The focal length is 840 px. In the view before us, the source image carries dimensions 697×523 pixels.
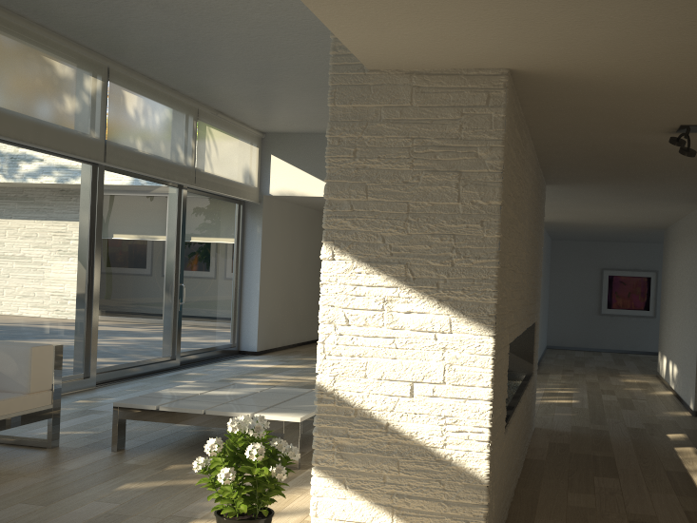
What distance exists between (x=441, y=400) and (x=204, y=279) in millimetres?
7788

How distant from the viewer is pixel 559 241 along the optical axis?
14.9 metres

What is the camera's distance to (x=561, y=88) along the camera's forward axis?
3.41 m

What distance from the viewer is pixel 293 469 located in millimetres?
4954

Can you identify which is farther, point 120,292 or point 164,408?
point 120,292

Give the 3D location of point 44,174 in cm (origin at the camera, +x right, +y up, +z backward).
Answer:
(-253, 72, -718)

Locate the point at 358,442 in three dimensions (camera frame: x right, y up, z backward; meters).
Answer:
(0.04, -0.70, -3.25)

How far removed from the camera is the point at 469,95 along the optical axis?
3.17m

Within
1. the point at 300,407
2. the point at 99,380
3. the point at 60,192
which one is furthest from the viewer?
the point at 99,380

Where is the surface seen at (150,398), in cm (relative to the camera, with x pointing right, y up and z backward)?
(-127, -89, -547)

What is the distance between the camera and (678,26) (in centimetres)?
252

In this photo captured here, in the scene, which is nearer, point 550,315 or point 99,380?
point 99,380

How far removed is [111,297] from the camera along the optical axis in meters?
8.41

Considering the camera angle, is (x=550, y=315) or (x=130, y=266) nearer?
(x=130, y=266)

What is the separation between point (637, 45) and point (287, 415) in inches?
122

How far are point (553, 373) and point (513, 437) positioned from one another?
22.4 feet

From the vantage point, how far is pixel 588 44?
2767mm

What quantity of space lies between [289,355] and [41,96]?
578cm

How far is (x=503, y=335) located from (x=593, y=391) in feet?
20.2

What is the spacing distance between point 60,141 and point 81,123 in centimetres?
36

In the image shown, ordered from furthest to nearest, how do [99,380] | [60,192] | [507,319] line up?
1. [99,380]
2. [60,192]
3. [507,319]

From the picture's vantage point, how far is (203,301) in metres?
10.6

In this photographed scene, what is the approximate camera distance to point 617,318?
14640mm
